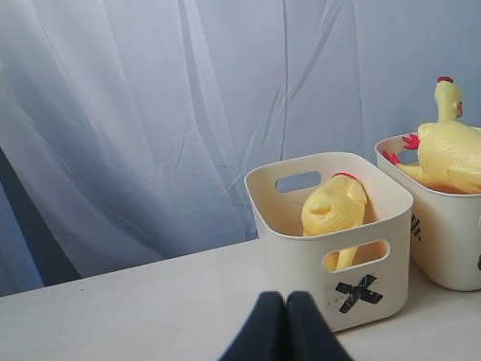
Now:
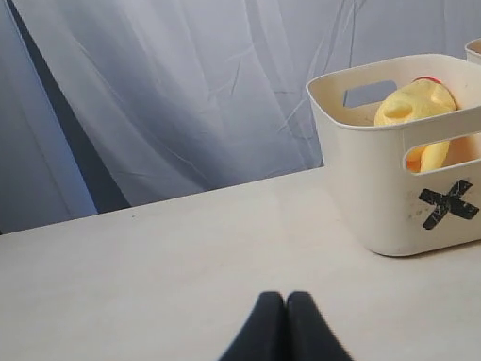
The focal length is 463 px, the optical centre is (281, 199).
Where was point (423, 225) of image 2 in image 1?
[340, 310]
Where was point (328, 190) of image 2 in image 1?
[264, 265]
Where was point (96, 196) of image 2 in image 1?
[38, 255]
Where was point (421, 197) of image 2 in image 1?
[337, 288]
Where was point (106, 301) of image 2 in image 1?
out of view
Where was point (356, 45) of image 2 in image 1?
[289, 129]
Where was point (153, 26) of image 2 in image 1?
[103, 108]
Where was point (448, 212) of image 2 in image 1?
[358, 299]
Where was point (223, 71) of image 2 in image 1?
[169, 148]
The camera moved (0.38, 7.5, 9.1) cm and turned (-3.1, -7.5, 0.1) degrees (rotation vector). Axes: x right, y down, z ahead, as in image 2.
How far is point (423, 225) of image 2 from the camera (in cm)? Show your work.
Match in image 1: (340, 310)
Lens distortion: small
Without the rotation = (340, 310) rotated by (3.1, 7.5, -0.1) degrees = (402, 286)
Disparity in y = 286 - 225 = 61 px
Pixels from centre = 286 - 199 = 87 px
Depth = (focal length * move down - pixels from centre * move ahead) / disparity = (463 * 7.5 - 87 * 9.1) / 61 = (3472.5 - 791.7) / 61 = 2680.8 / 61 = 43.9 cm
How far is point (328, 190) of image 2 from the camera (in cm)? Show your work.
Match in image 1: (264, 265)
Lens distortion: small
Without the rotation = (264, 265) rotated by (3.1, 7.5, -0.1) degrees = (325, 240)
Disparity in y = 240 - 190 = 50 px
Pixels from centre = 240 - 199 = 41 px
Depth = (focal length * move down - pixels from centre * move ahead) / disparity = (463 * 7.5 - 41 * 9.1) / 50 = (3472.5 - 373.1) / 50 = 3099.4 / 50 = 62.0 cm
